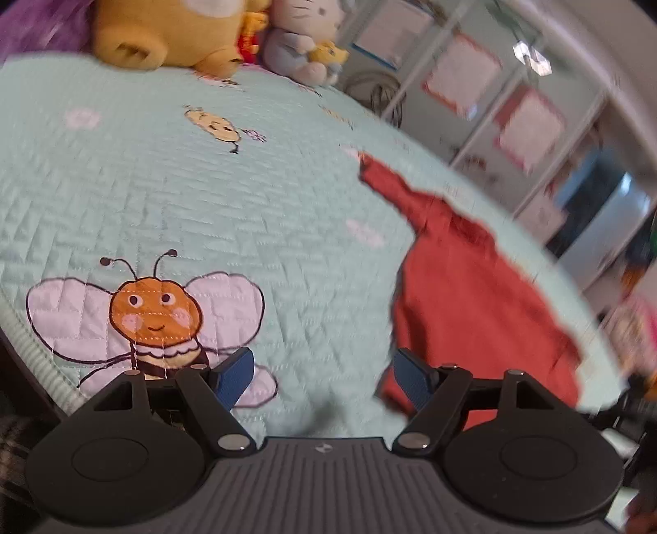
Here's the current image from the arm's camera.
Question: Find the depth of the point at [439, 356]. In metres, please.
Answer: 0.239

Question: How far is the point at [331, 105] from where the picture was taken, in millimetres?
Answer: 962

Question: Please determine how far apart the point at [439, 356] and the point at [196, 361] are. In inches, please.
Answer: 7.5

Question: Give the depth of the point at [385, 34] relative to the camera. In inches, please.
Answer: 70.9

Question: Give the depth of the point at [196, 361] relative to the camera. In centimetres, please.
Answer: 14.3

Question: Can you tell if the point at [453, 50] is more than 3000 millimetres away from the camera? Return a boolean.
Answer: False

